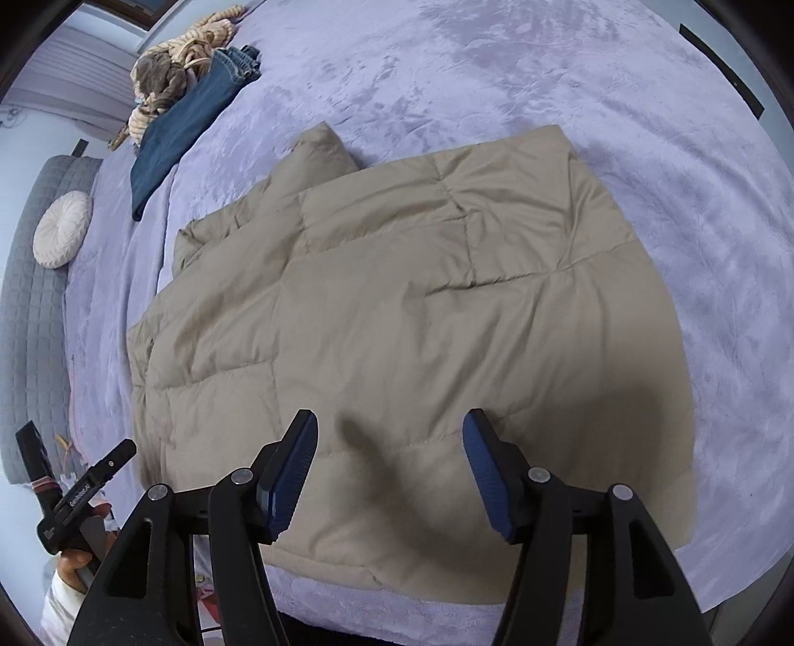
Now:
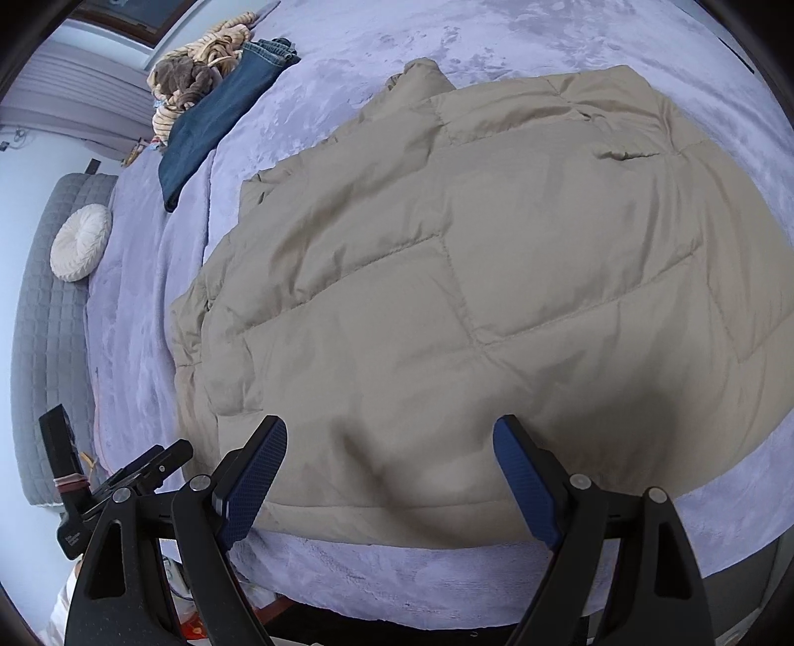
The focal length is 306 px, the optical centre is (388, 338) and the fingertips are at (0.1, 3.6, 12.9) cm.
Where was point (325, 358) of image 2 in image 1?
[207, 431]
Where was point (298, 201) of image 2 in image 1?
[195, 292]
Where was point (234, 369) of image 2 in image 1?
[162, 415]
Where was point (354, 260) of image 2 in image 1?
[221, 363]
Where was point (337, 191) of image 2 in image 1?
[213, 298]
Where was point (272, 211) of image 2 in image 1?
[182, 292]
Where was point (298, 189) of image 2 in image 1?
[193, 282]
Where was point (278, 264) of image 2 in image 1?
[179, 351]
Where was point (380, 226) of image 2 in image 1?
[236, 341]
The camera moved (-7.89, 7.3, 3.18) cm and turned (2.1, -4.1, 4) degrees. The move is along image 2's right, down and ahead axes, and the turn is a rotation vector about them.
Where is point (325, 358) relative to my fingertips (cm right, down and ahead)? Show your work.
In image 1: (207, 431)
Lens distortion: too large to triangulate
Depth by eye ≈ 16.2 cm
Right of the camera = (x − centre x) × depth / focal length = (325 − 388) × 16.2 / 306 = -3.3 cm
Down from the camera = (y − centre y) × depth / focal length = (358 − 338) × 16.2 / 306 = 1.1 cm
From the fingertips = (right, down, depth) − fingertips = (-3.3, 1.1, 16.2) − (0.1, 3.6, 12.9) = (-3.4, -2.5, 3.3) cm
If I closed now, would that point be between the fingertips? no
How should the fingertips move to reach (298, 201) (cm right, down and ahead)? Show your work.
In image 1: (195, 292)
Lens distortion: too large to triangulate
Depth by eye ≈ 18.1 cm
Right of the camera ≈ -5.9 cm
Down from the camera ≈ -9.0 cm
From the fingertips = (right, down, depth) − fingertips = (-5.9, -9.0, 18.1) − (0.1, 3.6, 12.9) = (-6.0, -12.6, 5.2) cm
If I closed now, would that point be between the fingertips? no
